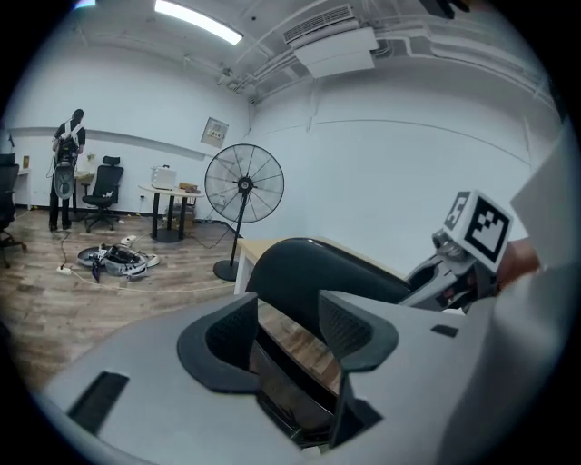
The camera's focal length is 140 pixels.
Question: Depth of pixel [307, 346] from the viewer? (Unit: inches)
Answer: Looks like 36.8 inches.

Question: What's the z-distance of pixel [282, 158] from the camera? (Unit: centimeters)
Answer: Looks like 203.7 centimeters.

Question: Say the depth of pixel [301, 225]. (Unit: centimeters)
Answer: I'd estimate 176.9 centimeters.

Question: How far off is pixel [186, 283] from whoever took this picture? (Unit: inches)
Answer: Around 45.1 inches.

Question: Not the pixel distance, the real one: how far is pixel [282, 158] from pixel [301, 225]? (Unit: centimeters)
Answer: That's roughly 114.3 centimeters.

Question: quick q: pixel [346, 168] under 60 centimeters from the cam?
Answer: No

